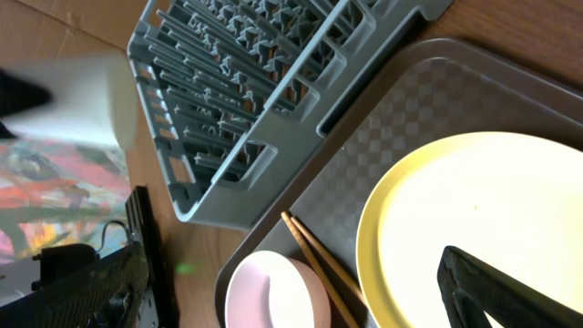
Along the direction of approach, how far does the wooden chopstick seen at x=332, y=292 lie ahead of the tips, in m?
The wooden chopstick seen at x=332, y=292 is 0.138 meters ahead.

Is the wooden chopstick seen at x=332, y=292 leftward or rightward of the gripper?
That's right.

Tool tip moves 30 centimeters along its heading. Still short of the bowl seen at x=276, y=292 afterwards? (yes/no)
No.

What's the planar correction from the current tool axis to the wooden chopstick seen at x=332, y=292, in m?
Go 0.042 meters right and 0.164 meters down.

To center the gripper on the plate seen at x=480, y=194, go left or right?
From what I can see, right.

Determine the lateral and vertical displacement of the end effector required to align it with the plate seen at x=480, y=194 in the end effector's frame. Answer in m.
Move the gripper 0.147 meters right and 0.045 meters down.

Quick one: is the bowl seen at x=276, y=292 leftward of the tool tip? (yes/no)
Yes.

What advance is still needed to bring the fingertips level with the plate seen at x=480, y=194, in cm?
That'd be 12.4 centimeters.

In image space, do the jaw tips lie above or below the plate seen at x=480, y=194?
In the photo, the jaw tips are below the plate seen at x=480, y=194.

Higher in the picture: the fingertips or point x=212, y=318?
The fingertips are higher in the picture.

